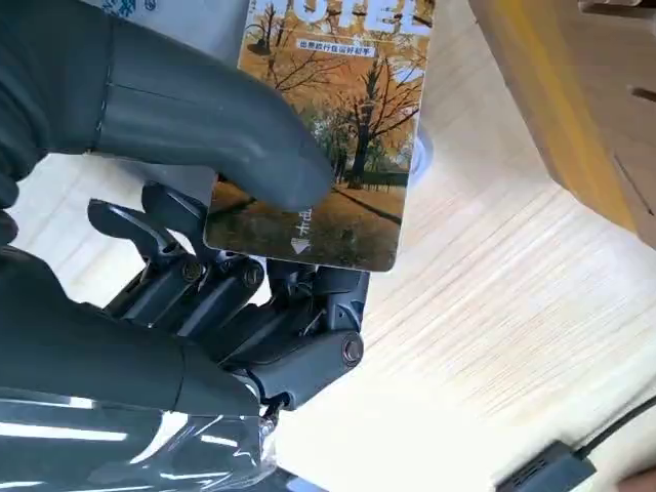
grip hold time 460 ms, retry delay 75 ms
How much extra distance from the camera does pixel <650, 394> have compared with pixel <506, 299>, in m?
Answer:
0.091 meters
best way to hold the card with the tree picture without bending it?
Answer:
Pinch it lightly by the edges
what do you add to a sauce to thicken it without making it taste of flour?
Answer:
A cornstarch slurry
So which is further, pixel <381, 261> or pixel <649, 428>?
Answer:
Pixel <649, 428>
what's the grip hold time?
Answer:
460 ms
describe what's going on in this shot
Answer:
Dark robotic fingers are at the left, with one lying over a card printed with an autumn tree scene. The card is above a light wood-grain surface. There's a brown cardboard-like object at the top right and a black cable with a connector at the bottom right.
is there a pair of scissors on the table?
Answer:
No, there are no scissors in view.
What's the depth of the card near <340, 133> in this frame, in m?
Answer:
0.119 meters
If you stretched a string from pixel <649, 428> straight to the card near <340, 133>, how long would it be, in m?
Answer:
0.418 meters
